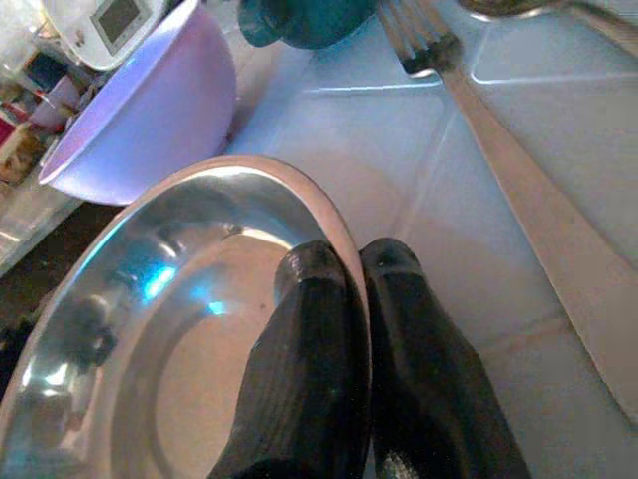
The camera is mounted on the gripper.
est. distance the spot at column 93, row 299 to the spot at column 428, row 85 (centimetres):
16.2
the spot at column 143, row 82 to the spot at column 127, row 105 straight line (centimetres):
1.3
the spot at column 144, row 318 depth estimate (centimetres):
17.0
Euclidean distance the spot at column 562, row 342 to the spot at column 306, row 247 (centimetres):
5.7
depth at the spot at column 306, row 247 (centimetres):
8.8
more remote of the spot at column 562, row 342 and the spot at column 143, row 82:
spot at column 143, row 82
